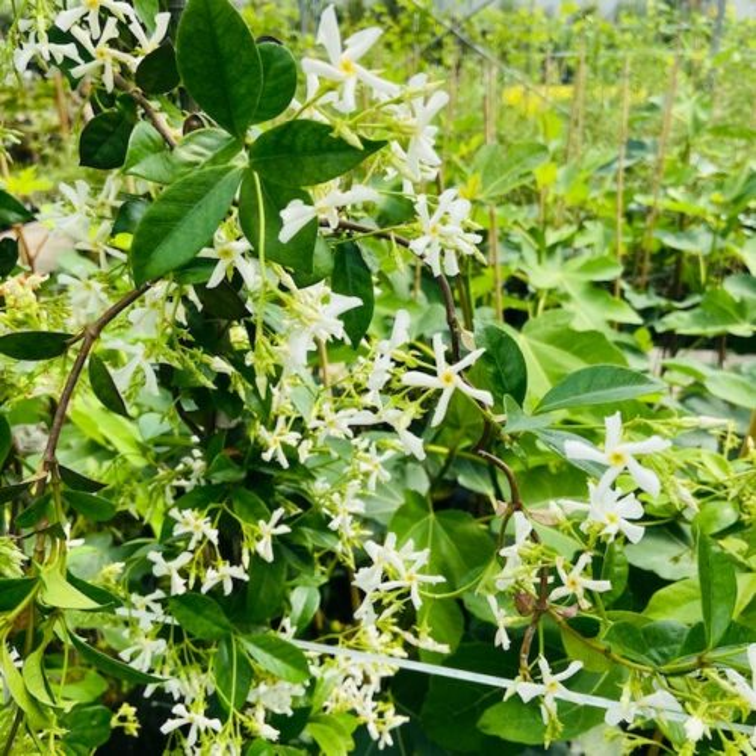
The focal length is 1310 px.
1. I'm curious how long the green leaf @ [306, 153] is.
Approximately 58mm.
2. Not the length, the width: how wide is the green leaf @ [306, 153]?
Approximately 28mm.
3. please estimate depth for the green leaf @ [306, 153]
Approximately 560mm.
